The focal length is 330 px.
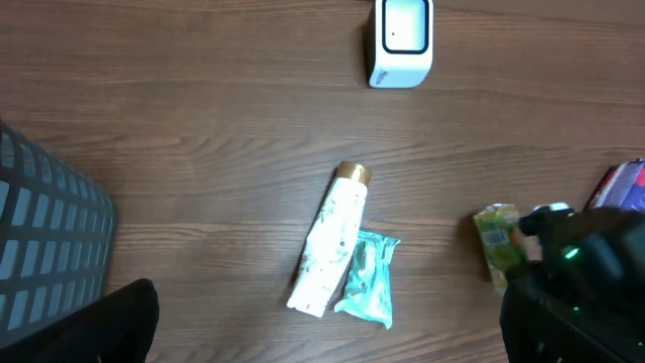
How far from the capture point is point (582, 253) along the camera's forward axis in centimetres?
27.1

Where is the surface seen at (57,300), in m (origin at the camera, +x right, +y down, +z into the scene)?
(-0.238, 0.106, 0.289)

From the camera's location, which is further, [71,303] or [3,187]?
[71,303]

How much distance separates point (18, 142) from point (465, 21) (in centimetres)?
64.4

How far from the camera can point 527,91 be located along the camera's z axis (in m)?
0.575

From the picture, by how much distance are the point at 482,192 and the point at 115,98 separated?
570 mm

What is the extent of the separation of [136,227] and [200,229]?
0.082 m

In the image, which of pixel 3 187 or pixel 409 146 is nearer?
pixel 3 187

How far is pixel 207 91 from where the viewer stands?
0.486 meters

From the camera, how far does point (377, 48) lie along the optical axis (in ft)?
1.554

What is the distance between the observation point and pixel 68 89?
45.5 cm

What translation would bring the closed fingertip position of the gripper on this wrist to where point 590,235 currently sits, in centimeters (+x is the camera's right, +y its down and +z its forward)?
(21.6, 0.9, 16.8)

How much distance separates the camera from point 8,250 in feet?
0.714

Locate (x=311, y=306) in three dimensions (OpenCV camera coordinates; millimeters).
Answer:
(-16, 159, 419)

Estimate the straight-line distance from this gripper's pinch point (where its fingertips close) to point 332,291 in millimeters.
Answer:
348

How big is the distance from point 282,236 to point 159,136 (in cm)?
22.5

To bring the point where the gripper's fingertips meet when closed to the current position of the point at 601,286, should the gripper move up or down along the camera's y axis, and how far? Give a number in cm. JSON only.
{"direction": "down", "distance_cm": 5.3}

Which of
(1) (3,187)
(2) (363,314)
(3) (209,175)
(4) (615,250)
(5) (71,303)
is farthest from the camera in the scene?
(3) (209,175)

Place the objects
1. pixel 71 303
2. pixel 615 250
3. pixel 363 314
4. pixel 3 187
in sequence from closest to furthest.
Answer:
pixel 3 187, pixel 615 250, pixel 71 303, pixel 363 314

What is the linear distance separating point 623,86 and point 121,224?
2.900 ft

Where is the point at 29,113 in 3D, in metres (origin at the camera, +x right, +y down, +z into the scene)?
(-0.402, -0.094, 0.441)

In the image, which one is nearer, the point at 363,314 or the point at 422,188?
the point at 363,314

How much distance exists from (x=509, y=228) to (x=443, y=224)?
10.3 cm

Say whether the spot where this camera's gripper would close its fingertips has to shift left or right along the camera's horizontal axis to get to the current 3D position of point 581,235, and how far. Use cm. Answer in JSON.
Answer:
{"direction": "right", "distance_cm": 21.4}

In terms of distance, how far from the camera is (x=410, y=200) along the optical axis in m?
0.500

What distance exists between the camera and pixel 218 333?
1.389 feet

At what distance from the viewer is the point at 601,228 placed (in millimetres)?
259
